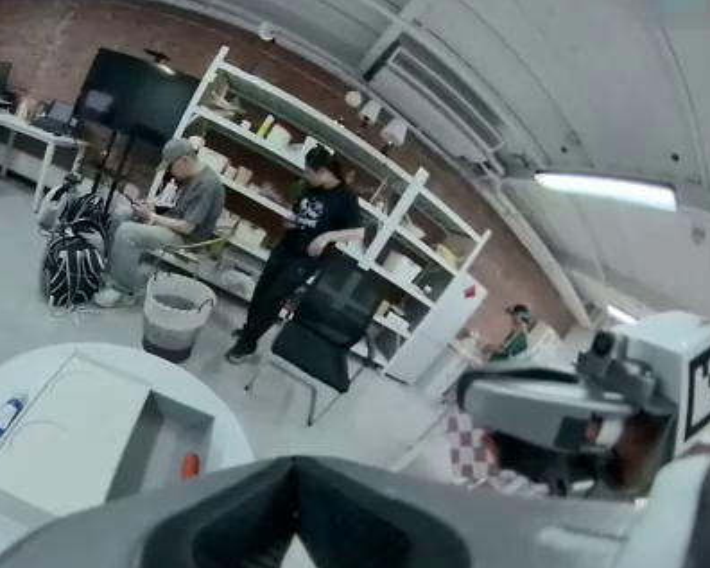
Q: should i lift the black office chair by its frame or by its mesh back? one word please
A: frame
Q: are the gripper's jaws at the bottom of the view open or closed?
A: they look closed
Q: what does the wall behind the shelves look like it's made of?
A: it looks like it's made of reddish-brown brick.
Q: What's nearer the camera in this picture, the box near column 67, row 439 or the spot near column 187, row 464?
A: box
